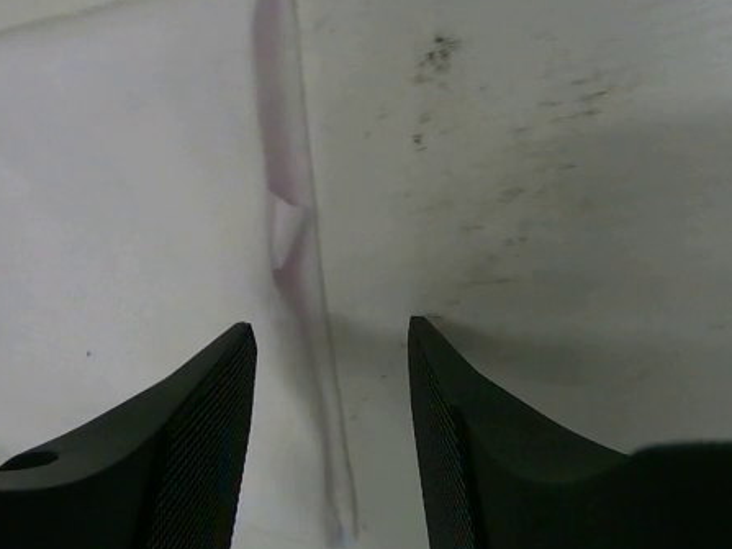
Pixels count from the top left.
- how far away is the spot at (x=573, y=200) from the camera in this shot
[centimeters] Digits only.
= 12.4
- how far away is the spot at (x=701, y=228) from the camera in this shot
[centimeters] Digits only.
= 11.3
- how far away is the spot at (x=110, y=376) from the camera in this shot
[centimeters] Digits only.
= 23.4
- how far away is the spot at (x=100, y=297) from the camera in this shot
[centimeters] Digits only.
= 22.5
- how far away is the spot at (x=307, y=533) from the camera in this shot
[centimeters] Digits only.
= 19.4
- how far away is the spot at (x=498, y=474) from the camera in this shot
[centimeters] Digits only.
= 6.7
